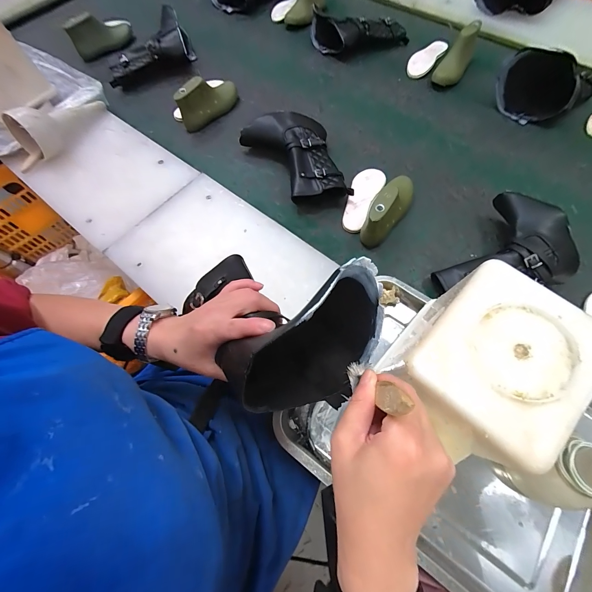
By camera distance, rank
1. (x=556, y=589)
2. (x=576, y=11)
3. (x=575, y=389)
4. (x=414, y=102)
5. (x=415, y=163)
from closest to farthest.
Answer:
(x=575, y=389), (x=556, y=589), (x=415, y=163), (x=414, y=102), (x=576, y=11)

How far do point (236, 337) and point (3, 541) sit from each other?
15.8 centimetres

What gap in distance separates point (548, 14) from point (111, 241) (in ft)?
4.270

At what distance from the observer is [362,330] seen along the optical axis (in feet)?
0.925

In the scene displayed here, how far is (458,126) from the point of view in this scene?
682mm

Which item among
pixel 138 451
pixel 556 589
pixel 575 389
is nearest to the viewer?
pixel 138 451

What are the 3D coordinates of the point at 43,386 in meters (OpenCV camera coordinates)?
(-0.160, 0.058, 0.179)

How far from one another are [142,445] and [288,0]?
1184 millimetres

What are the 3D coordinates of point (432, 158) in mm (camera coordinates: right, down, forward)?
(307, -309, 633)

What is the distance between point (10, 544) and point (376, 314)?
27.1 centimetres

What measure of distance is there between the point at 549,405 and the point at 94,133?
2.879 feet

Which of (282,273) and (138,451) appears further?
(282,273)

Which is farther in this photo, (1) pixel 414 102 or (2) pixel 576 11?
(2) pixel 576 11

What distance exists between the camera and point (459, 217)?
22.62 inches

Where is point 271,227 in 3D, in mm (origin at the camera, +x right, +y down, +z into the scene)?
(-46, -126, 522)

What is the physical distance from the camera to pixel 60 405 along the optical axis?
0.588 ft

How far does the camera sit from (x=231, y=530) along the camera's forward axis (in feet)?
0.938

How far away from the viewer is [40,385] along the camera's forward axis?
0.178 m

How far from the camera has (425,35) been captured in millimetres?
786

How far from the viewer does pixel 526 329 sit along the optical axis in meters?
0.250

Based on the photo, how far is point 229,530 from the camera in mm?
282

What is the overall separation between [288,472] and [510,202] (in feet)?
1.921
